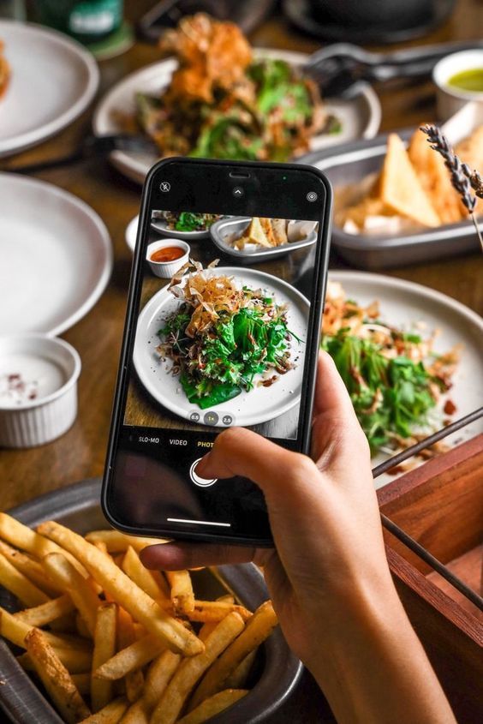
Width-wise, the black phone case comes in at 0.079 m.
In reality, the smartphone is 0.080 m wide.
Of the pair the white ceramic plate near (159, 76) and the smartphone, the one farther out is the white ceramic plate.
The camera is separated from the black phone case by 0.560 m.
